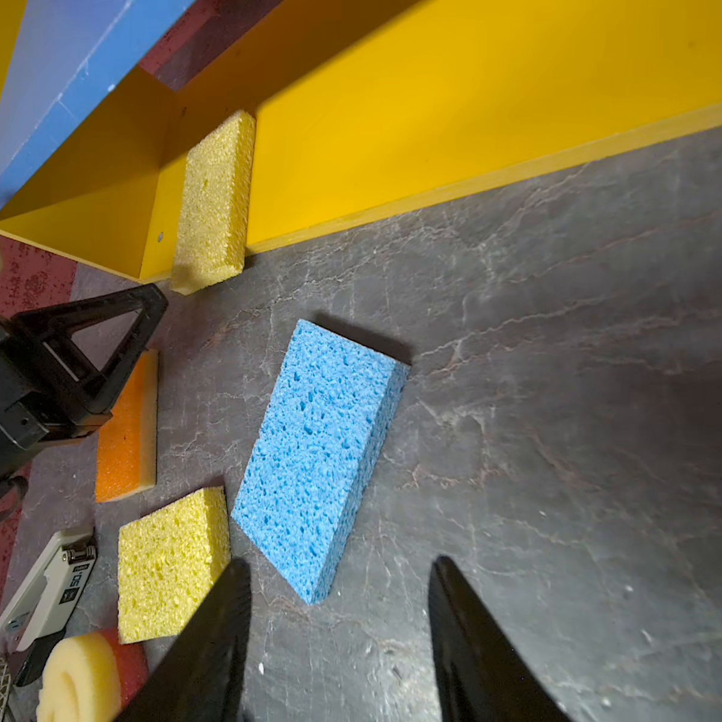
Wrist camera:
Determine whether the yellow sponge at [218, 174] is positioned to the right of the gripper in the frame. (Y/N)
N
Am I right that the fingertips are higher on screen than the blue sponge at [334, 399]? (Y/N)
N
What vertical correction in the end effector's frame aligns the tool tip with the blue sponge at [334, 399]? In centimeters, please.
2.7 centimeters down
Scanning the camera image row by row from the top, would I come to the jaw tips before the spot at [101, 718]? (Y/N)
Y
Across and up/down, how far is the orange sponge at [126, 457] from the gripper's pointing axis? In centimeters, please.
17.2 centimeters left and 13.3 centimeters down
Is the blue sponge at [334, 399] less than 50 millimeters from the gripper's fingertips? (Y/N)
N
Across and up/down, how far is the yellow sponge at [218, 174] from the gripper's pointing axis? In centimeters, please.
9.0 centimeters left and 6.4 centimeters up
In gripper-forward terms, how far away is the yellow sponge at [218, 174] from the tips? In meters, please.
0.273 meters
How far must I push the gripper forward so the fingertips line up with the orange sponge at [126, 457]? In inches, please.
7.8 inches
